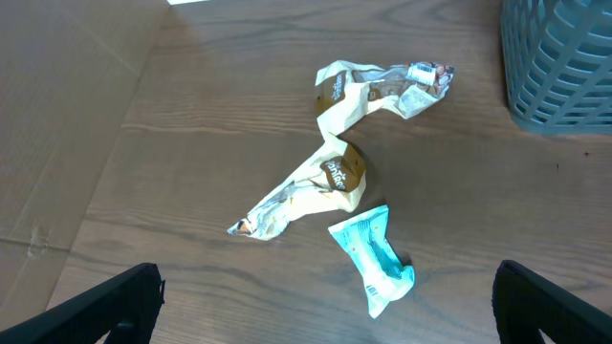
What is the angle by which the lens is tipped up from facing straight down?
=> about 26 degrees
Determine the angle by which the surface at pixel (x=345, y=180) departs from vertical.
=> about 77 degrees
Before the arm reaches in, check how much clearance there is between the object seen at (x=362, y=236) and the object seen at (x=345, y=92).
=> about 13.0 centimetres
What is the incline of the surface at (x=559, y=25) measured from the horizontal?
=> about 83 degrees
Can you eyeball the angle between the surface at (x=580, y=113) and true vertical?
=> about 10 degrees
